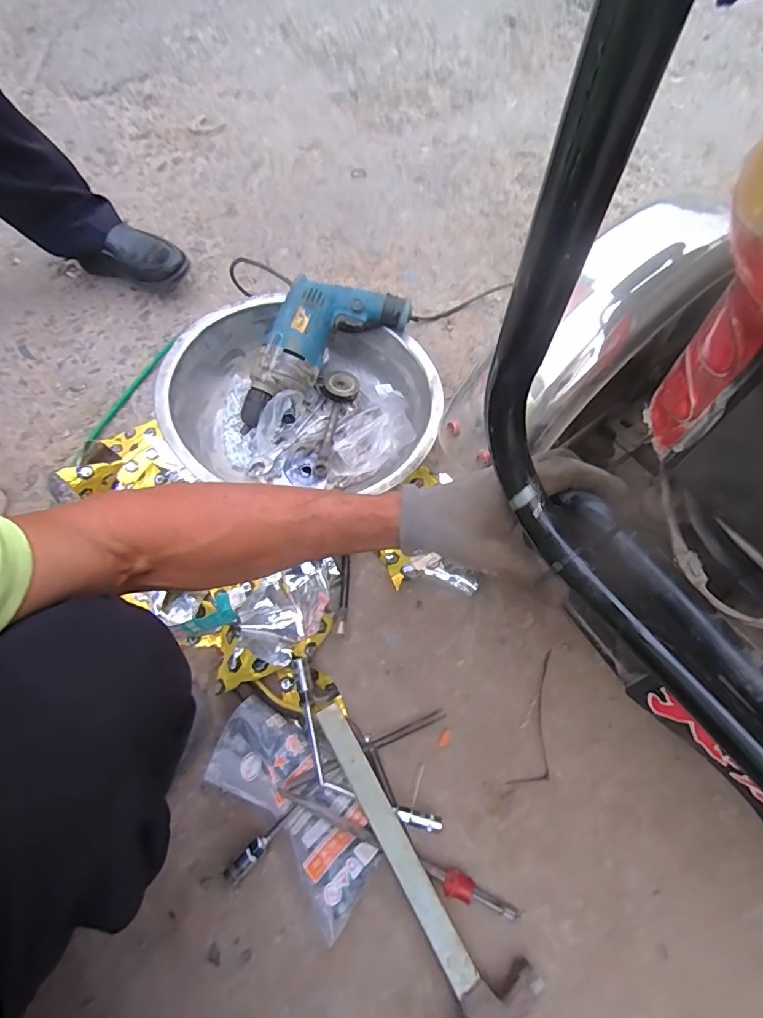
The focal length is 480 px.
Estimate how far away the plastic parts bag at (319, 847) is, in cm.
52.8
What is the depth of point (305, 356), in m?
0.659
